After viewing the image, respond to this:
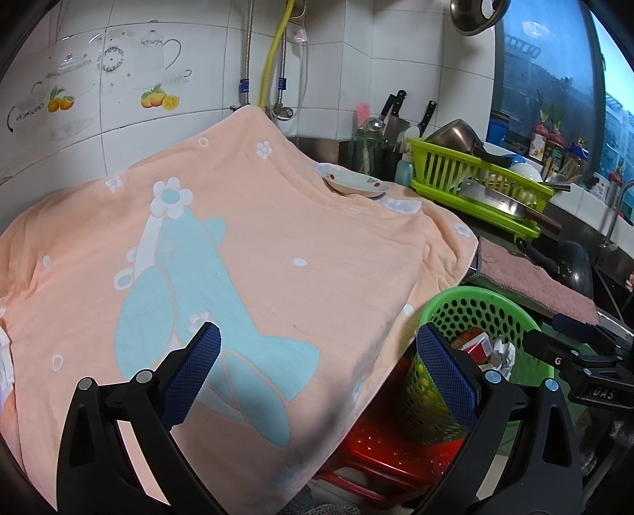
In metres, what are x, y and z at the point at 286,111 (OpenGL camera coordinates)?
(-0.098, 0.439, -0.650)

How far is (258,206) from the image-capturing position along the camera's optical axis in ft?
1.669

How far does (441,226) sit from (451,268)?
10.8 cm

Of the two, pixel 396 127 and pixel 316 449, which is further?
pixel 396 127

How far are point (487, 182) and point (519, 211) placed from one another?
11.0cm

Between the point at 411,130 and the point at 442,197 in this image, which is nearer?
the point at 442,197

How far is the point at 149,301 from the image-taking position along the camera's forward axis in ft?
0.871

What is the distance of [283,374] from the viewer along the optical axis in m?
0.213

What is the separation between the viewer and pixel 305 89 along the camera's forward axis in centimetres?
70.7

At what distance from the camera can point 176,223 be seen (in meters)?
0.435

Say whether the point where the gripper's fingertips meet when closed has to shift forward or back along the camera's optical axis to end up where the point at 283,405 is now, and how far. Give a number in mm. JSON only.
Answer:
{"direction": "forward", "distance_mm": 56}

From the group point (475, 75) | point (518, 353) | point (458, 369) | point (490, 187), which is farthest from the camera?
point (475, 75)

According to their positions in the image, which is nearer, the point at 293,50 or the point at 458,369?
the point at 458,369

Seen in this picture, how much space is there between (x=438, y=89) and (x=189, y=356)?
0.989 m

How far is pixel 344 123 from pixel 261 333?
0.744 metres

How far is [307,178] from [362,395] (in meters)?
0.486

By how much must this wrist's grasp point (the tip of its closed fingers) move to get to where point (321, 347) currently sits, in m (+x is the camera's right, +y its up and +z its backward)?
(0.004, -0.061, -0.113)

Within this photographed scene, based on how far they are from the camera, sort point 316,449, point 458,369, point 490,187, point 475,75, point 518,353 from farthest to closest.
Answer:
1. point 475,75
2. point 490,187
3. point 518,353
4. point 316,449
5. point 458,369

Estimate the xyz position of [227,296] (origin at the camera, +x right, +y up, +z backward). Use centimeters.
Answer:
(-11.5, -5.2, -29.3)

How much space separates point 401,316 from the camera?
382mm

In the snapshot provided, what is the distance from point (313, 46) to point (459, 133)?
1.809 ft

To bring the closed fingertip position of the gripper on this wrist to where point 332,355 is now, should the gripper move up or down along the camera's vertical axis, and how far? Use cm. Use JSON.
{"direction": "down", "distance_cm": 6.8}

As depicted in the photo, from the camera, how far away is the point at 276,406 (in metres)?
0.184

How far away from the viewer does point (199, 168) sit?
19.40 inches

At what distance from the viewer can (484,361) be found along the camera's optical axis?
0.345 m

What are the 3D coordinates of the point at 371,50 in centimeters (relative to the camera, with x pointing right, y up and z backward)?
(20.6, 80.0, -69.0)

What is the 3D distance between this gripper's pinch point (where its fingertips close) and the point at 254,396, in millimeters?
124
